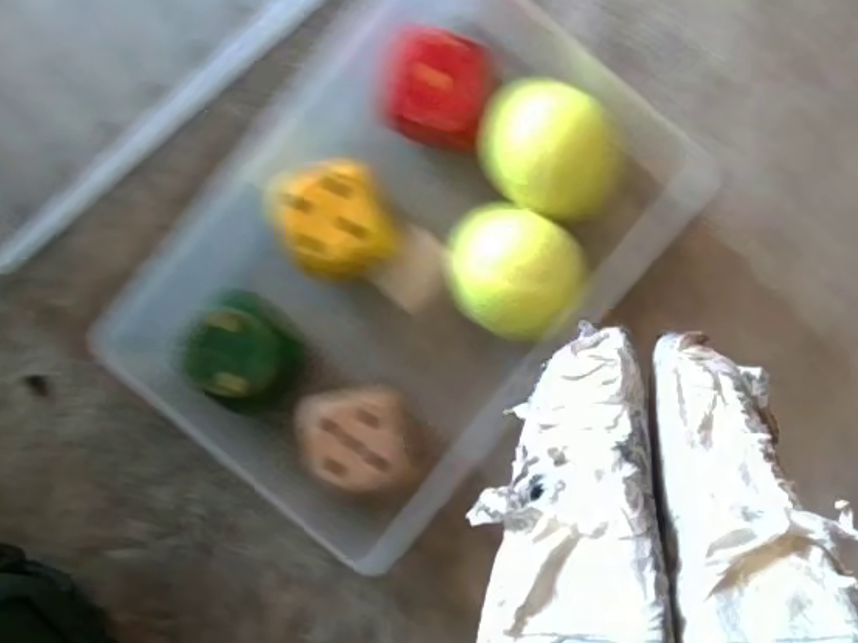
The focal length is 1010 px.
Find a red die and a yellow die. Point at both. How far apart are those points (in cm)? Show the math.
Red die: at (438, 66), depth: about 51.8 cm
Yellow die: at (328, 213), depth: about 51.9 cm
Offset across the image: about 9.5 cm
Depth offset = 51.9 - 51.8 = 0.1 cm
Straight-line distance = sqrt(offset across the image^2 + depth offset^2) = sqrt(9.5^2 + 0.1^2) = 9.5 cm
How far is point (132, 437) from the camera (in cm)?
58.6
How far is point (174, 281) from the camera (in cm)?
55.3
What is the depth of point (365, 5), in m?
0.564
